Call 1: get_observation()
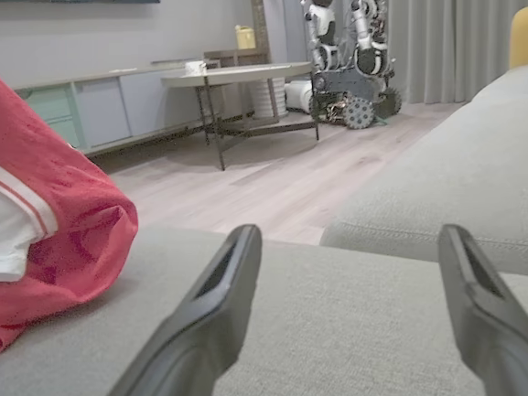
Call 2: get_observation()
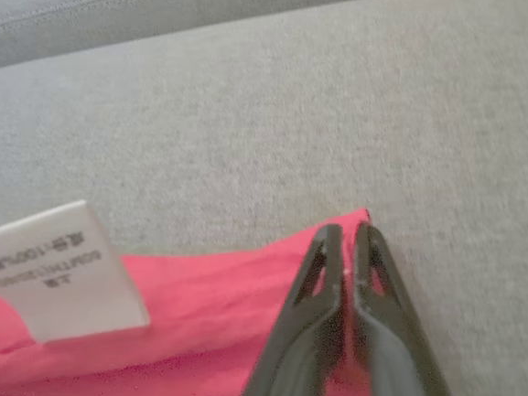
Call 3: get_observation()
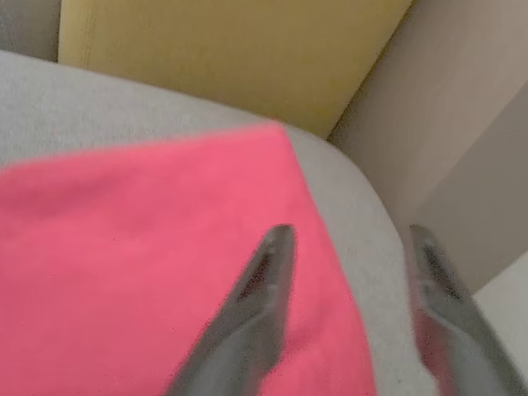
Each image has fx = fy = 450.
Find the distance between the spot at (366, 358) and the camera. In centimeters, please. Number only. 24
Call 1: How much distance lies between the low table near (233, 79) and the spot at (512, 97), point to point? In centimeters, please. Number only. 132
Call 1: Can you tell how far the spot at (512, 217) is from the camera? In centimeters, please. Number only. 51
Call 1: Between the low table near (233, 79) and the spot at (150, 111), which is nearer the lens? low table near (233, 79)
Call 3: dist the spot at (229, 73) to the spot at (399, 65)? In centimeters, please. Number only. 17
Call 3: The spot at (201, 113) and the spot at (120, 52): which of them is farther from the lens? spot at (120, 52)
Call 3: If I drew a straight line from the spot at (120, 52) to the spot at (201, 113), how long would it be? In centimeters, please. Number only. 13
